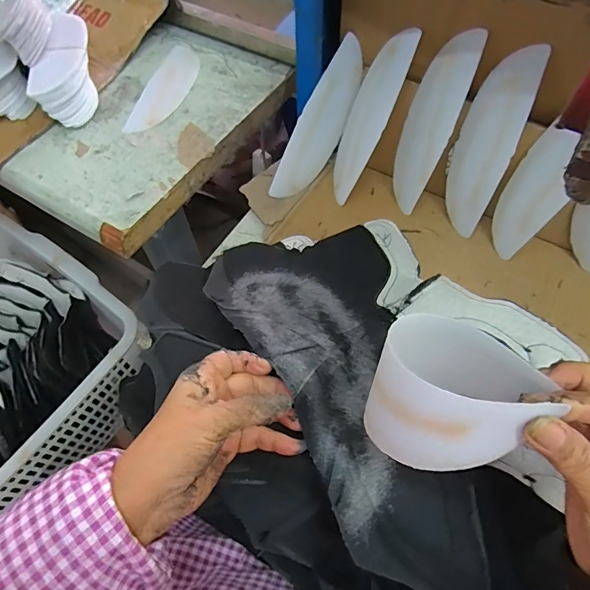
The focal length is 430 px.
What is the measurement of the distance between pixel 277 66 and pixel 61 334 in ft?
1.817

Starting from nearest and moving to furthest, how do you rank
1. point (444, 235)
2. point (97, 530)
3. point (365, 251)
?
point (97, 530) < point (365, 251) < point (444, 235)

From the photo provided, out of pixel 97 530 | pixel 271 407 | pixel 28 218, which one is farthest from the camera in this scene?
pixel 28 218

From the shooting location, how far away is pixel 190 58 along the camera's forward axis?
0.714 metres

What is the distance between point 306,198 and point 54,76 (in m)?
0.403

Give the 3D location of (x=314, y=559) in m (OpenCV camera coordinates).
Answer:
(0.015, 0.205, 0.330)

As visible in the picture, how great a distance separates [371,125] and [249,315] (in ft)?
1.068

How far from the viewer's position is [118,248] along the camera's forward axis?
534 millimetres

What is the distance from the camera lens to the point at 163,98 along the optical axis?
65.6 centimetres

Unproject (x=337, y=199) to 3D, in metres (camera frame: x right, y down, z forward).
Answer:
(0.060, -0.136, 0.609)

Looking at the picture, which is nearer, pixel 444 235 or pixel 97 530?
pixel 97 530

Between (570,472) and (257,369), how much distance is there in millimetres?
209

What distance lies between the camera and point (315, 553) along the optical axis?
12.95 inches

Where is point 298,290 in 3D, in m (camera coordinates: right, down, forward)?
(0.003, -0.004, 0.393)

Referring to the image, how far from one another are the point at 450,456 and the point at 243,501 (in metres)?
0.175

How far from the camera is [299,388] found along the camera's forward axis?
1.044 feet

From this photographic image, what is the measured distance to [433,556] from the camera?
0.278 meters

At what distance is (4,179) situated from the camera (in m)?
0.586

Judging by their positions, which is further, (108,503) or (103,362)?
(103,362)

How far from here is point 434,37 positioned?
1.640 feet

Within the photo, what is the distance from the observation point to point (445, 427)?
0.216 m

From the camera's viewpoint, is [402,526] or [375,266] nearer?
[402,526]

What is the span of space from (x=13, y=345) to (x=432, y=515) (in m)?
0.646
